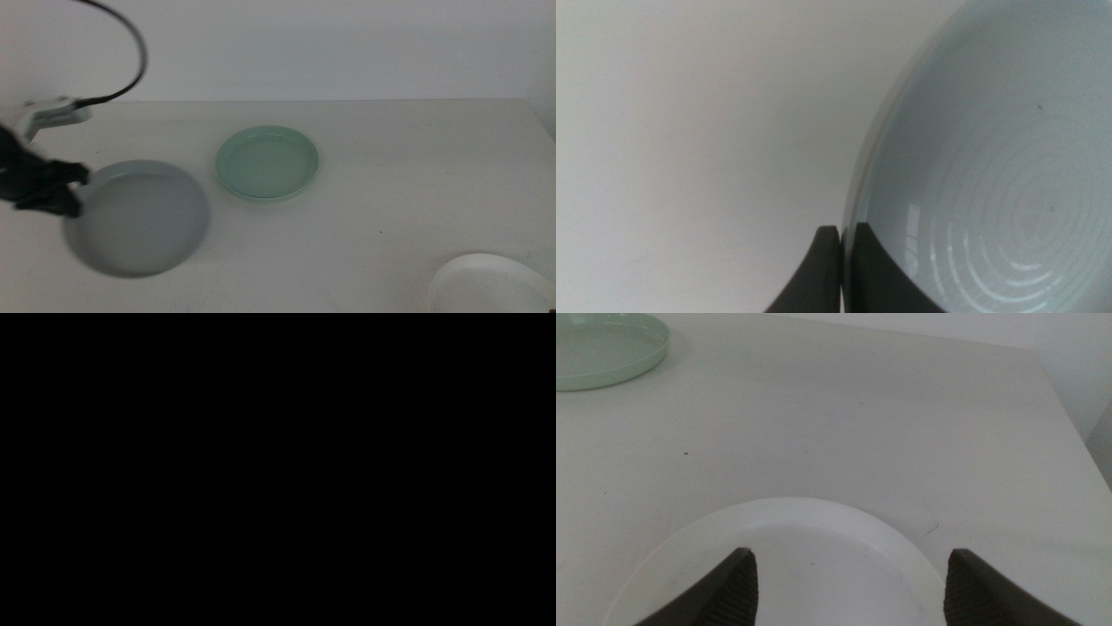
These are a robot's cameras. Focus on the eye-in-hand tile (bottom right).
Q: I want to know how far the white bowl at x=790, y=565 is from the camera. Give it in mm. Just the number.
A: 248
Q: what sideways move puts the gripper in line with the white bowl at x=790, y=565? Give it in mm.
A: left: 34
